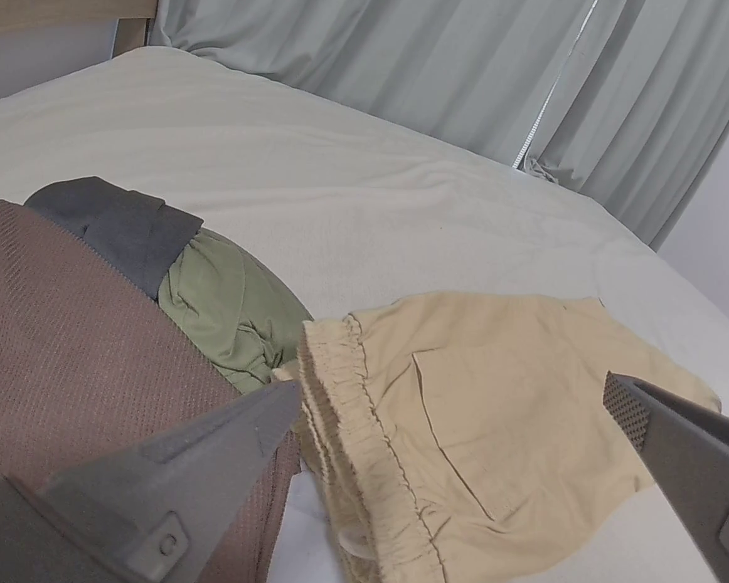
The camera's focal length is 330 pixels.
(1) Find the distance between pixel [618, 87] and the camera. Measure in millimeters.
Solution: 908 mm
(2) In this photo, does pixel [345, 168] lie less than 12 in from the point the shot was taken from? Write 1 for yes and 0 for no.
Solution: 0
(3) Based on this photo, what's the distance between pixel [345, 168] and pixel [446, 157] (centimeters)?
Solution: 48.8 cm
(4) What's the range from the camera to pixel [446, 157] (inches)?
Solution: 35.2 in
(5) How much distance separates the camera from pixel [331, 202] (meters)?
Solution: 0.436 m
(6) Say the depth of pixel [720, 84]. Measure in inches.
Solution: 32.2 in
